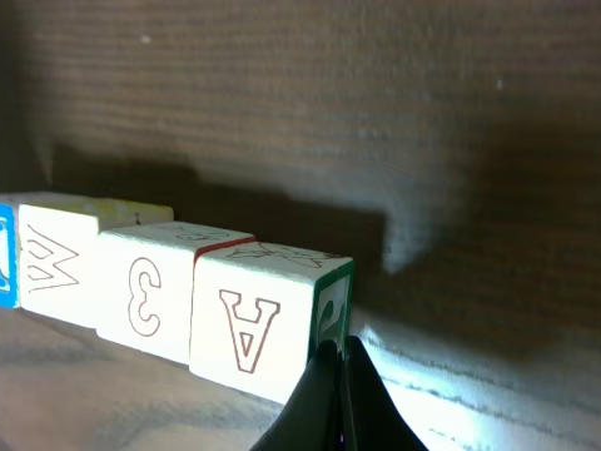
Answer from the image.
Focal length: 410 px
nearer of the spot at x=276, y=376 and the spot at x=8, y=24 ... the spot at x=276, y=376
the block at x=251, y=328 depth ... 3.5 in
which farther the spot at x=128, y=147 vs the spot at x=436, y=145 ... the spot at x=128, y=147
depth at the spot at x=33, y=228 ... 4.5 in
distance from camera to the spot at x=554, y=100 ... 3.4 in
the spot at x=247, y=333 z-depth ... 3.5 in
